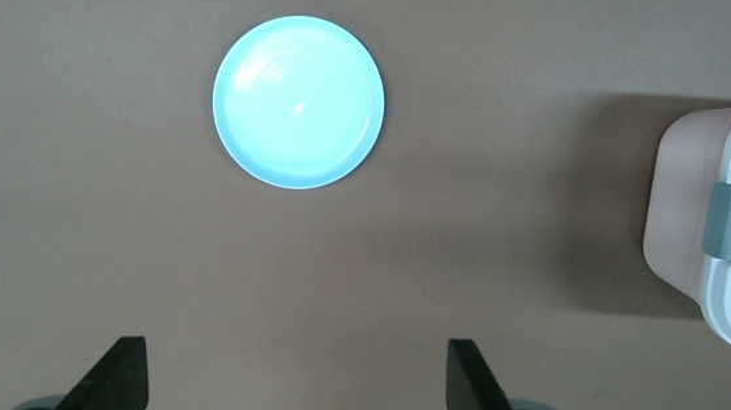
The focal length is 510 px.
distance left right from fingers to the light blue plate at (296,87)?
Close to 2.6 cm left.
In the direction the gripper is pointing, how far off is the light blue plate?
About 41.0 cm, forward only.
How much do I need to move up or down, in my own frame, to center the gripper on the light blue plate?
About 12.3 cm up.
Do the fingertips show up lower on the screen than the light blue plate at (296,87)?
Yes.
